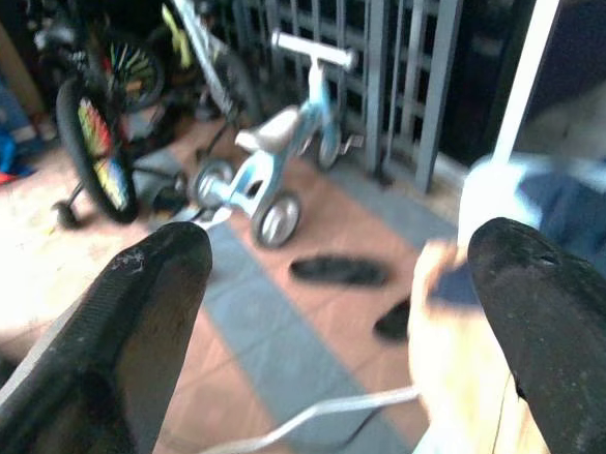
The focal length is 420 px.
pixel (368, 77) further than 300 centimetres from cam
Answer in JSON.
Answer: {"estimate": false}
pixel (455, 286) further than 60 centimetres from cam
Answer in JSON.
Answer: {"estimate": false}
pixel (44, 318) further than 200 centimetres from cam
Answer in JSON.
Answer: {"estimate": false}
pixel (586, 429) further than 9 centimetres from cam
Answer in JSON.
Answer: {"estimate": false}
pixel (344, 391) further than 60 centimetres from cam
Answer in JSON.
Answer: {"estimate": true}
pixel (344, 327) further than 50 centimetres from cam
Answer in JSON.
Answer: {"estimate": true}
